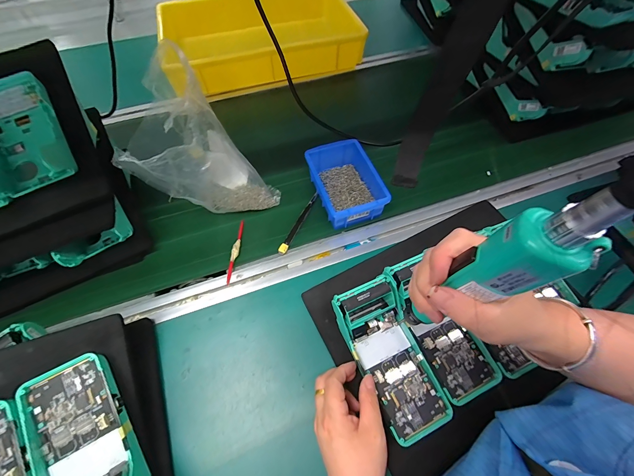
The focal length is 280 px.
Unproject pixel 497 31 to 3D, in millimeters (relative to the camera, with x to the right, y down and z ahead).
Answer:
(334, -384, 511)

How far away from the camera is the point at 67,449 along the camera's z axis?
0.27m

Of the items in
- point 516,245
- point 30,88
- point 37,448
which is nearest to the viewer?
point 516,245

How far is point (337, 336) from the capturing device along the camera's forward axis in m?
0.36

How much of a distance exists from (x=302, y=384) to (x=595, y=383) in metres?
0.28

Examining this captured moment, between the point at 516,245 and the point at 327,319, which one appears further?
the point at 327,319

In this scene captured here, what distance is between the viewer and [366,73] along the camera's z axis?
2.272ft

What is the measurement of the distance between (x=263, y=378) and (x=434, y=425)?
0.20 m

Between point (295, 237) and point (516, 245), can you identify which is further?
point (295, 237)

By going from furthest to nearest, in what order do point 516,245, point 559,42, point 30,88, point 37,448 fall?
point 559,42, point 30,88, point 37,448, point 516,245

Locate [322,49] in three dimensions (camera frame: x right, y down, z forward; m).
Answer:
(0.013, -0.421, 0.614)

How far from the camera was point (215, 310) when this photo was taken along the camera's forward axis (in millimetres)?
388

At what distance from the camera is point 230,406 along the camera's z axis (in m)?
0.34

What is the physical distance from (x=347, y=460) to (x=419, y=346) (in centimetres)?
14.7

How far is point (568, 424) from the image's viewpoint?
0.22 meters

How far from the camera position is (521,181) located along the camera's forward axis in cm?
49.8

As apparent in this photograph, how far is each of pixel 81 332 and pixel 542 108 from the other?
769 mm

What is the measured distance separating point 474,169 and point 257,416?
0.54 meters

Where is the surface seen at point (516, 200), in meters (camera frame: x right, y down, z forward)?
(0.348, -0.066, 0.479)

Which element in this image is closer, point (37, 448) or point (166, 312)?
point (37, 448)

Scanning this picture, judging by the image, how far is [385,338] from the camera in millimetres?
351

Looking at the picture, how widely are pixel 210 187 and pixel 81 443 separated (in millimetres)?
372

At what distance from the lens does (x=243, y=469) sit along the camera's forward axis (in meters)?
0.31
